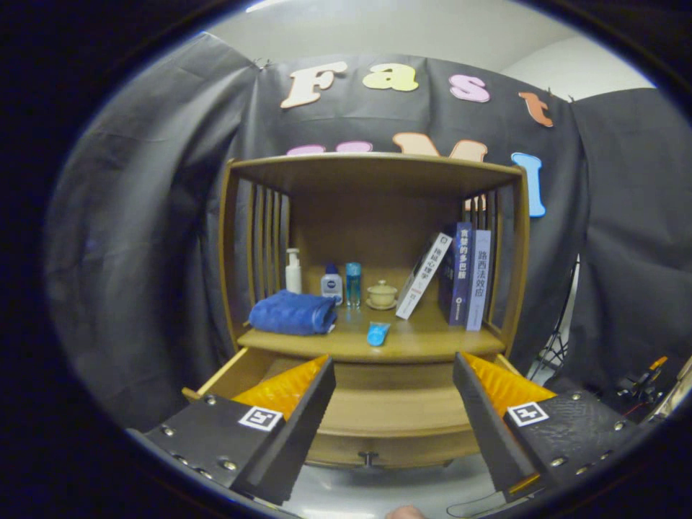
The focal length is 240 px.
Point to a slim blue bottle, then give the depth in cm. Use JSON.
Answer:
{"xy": [353, 283], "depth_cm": 64.3}

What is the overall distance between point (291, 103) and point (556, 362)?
1.970 m

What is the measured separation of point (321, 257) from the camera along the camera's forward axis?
0.730 metres

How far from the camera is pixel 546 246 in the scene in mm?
666

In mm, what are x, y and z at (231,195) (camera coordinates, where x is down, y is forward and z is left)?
(-136, 395, 223)

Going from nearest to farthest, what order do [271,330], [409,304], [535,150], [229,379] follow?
[229,379]
[271,330]
[409,304]
[535,150]

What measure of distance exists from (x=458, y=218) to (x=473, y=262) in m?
0.284

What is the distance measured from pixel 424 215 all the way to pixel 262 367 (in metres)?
0.647

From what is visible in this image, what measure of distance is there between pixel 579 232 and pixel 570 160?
40.0 centimetres

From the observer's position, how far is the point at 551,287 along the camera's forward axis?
0.702 meters

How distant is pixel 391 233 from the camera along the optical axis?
0.697 metres

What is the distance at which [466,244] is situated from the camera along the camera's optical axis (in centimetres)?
46.5

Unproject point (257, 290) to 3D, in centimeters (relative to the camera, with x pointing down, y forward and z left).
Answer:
(8.0, 53.2, 21.3)

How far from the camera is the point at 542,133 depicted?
2.001 feet

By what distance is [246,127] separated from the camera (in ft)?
2.421

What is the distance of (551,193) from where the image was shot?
2.131ft

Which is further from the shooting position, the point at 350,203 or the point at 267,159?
the point at 350,203

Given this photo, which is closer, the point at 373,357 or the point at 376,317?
the point at 373,357
